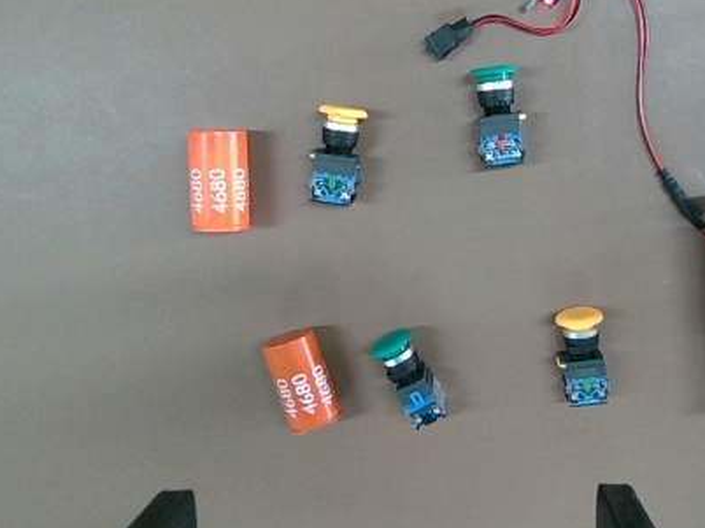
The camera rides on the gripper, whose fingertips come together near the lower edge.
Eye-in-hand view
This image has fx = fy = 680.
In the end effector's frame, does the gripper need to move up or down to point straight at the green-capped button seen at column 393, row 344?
down
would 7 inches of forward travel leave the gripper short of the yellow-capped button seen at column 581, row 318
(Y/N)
Y
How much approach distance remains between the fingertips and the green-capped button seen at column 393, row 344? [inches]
15.6
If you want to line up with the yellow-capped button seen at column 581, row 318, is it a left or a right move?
right
